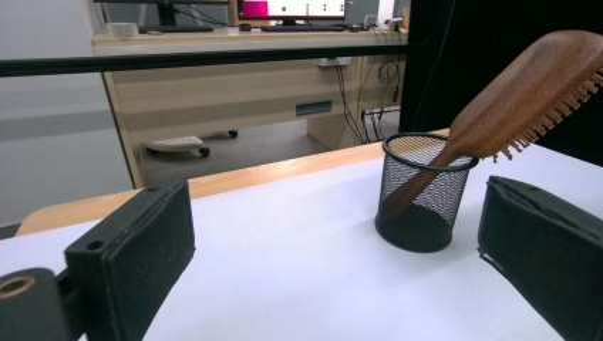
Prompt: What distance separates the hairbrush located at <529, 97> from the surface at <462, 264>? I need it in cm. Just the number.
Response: 16.2

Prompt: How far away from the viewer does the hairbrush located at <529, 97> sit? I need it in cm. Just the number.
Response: 25.2

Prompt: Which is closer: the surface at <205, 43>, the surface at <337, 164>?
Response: surface at <337, 164>

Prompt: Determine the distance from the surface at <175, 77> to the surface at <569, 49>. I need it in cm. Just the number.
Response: 129.3

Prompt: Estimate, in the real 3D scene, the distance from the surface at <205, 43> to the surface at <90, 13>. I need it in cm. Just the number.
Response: 43.6

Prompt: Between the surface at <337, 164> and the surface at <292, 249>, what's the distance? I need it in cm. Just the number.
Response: 24.4

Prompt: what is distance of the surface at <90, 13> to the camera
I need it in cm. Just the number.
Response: 116.5

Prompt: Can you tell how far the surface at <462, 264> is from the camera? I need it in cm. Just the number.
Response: 29.8

